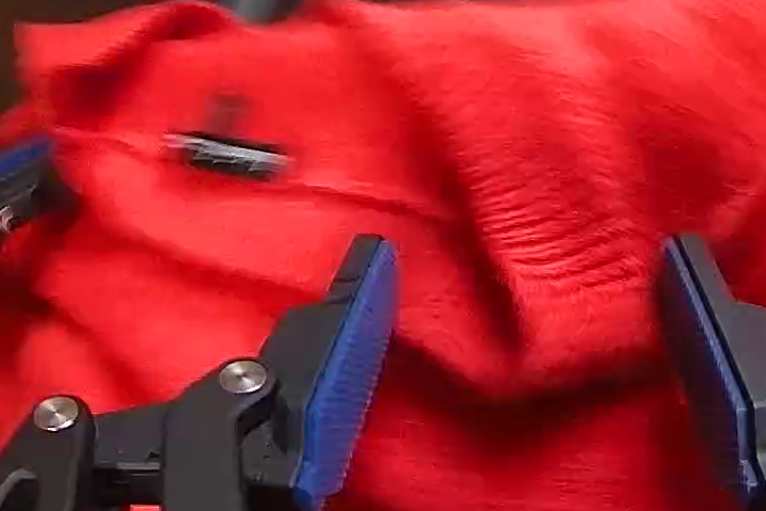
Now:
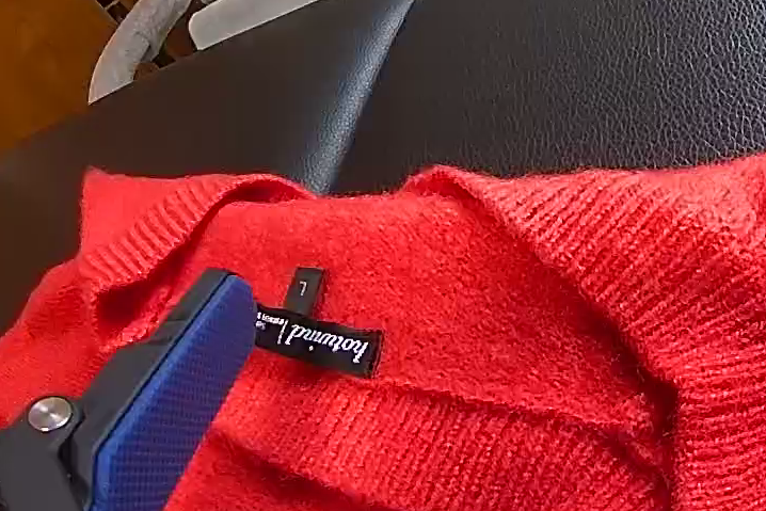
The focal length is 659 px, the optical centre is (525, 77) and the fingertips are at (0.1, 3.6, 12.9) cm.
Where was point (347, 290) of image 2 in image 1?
[259, 113]
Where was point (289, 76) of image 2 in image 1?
out of view
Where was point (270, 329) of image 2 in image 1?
[194, 147]
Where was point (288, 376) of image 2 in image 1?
[206, 186]
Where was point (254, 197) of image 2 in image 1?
[186, 35]
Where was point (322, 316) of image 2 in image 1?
[240, 135]
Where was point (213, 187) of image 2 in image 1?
[139, 12]
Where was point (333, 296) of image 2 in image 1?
[248, 118]
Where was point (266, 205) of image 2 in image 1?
[197, 43]
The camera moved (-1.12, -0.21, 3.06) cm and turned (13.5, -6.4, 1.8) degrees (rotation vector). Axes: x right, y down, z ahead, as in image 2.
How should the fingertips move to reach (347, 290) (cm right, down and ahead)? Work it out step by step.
Match in image 1: (259, 113)
Lens distortion: too large to triangulate
Estimated depth ≈ 14.6 cm
Right of the camera ≈ -4.2 cm
Down from the camera ≈ 5.0 cm
From the fingertips = (right, down, depth) - fingertips = (-4.2, 5.0, 14.6) - (0.1, 3.6, 12.9) = (-4.3, 1.4, 1.7) cm
If I closed now, would that point be between the fingertips? maybe
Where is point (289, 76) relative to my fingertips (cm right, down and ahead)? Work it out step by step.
Match in image 1: out of view, so can't triangulate
Estimated depth ≈ 31.2 cm
Right of the camera ≈ -11.7 cm
Down from the camera ≈ -0.1 cm
From the fingertips = (right, down, depth) - fingertips = (-11.7, -0.1, 31.2) - (0.1, 3.6, 12.9) = (-11.8, -3.7, 18.3) cm
If I closed now, would that point be between the fingertips? no
